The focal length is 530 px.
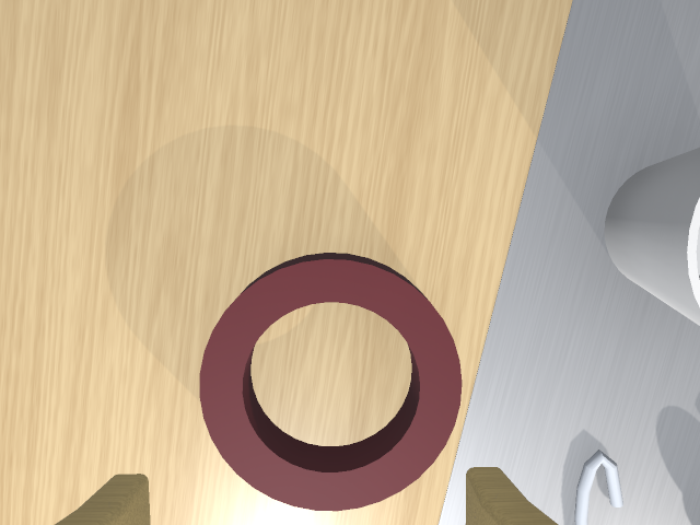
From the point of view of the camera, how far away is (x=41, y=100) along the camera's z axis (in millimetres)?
231

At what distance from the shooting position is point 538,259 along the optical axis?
247 mm

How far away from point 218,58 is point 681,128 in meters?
0.210

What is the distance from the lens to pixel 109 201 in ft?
0.779

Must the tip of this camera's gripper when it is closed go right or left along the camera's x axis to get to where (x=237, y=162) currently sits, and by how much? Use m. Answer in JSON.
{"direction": "left", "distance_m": 0.039}

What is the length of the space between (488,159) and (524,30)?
2.26 inches

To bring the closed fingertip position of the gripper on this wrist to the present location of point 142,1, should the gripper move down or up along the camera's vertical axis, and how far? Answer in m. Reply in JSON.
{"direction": "up", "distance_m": 0.175}

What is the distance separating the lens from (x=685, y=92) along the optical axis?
23.9 cm

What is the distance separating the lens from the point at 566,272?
0.248 metres

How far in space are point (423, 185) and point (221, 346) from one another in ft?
0.372

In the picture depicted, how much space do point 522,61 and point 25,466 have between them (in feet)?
0.972

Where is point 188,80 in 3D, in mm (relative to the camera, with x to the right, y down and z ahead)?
(-70, -79, 232)

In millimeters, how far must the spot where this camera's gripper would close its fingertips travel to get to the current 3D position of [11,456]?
190

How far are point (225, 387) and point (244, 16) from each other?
6.26 inches

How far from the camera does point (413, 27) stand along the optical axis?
0.761 feet

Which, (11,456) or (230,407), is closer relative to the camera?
(230,407)

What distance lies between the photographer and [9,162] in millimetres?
234

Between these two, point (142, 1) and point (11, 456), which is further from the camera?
point (11, 456)

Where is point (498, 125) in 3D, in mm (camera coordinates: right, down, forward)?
(66, -62, 239)

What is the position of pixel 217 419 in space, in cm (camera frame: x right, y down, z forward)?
(-5.7, 6.7, 22.8)

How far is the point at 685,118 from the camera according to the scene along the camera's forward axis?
0.789 ft

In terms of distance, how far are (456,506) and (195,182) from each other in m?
0.200

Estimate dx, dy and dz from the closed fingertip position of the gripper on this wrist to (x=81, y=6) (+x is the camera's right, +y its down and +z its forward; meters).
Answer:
(-0.104, -0.173, 0.089)

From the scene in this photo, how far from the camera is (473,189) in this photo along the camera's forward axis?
0.794 ft
